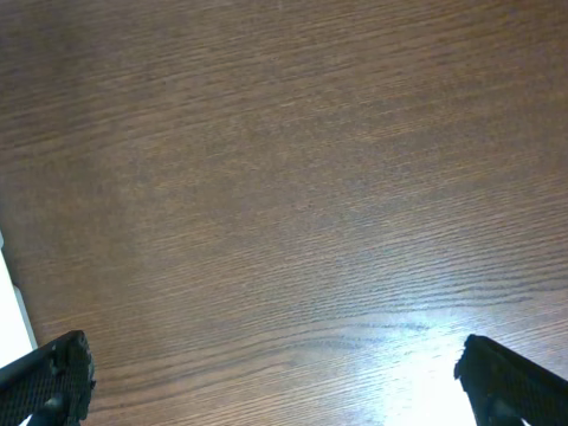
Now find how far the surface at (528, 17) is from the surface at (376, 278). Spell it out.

Twenty centimetres.

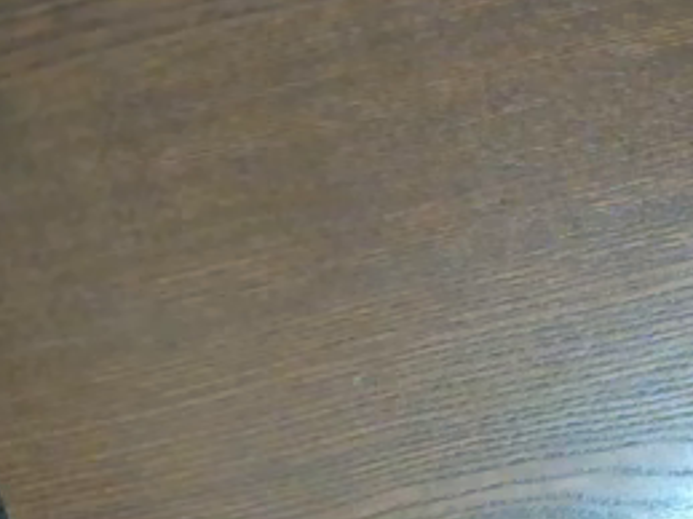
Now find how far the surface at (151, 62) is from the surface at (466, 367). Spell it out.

Thirteen centimetres.

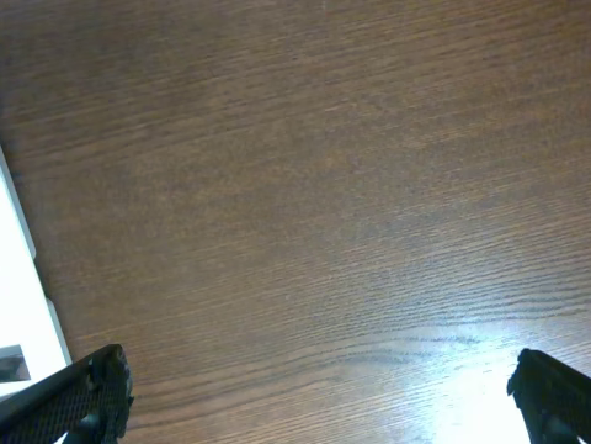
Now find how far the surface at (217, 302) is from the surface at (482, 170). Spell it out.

Nineteen centimetres.

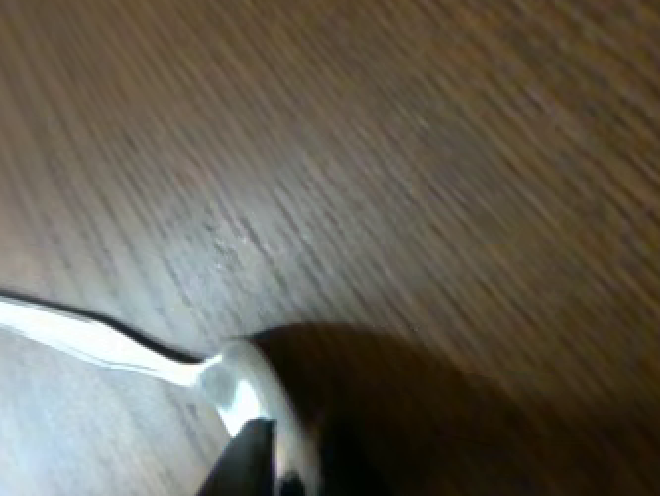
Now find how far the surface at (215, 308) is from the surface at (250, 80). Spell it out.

Four centimetres.

